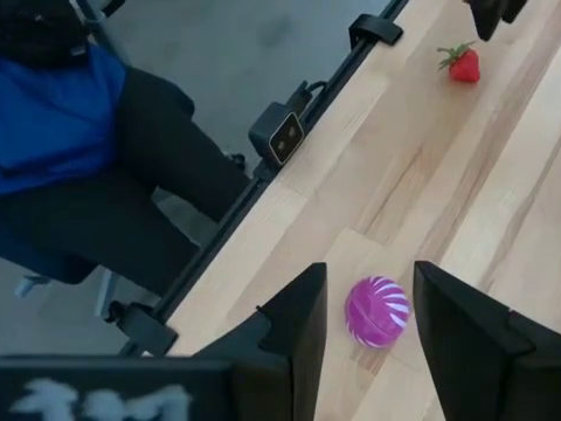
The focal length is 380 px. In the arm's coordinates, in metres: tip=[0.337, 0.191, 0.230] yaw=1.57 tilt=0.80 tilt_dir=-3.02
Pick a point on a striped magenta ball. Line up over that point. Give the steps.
Striped magenta ball: at (376, 312)
Spot straight below the gripper: (379, 345)
Offset right in the image ~ 0.000 m
Offset up in the image ~ 0.022 m
Image right, in the arm's axes = (cos(yaw), sin(yaw)) = (cos(1.57), sin(1.57)) = (0.001, 1.000)
Image up, in the arm's axes = (-sin(yaw), cos(yaw)) = (-1.000, 0.001)
Move = offset right * image right + offset up * image up = 0.000 * (0.001, 1.000) + 0.022 * (-1.000, 0.001) = (-0.022, 0.000) m
Target = tip + move = (0.337, 0.191) + (-0.022, 0.000) = (0.315, 0.191) m
Distance to move = sqrt((-0.022)**2 + 0.000**2) = 0.022 m
Lined up before moving (within 0.02 m)? 0.022 >= 0.02, so no
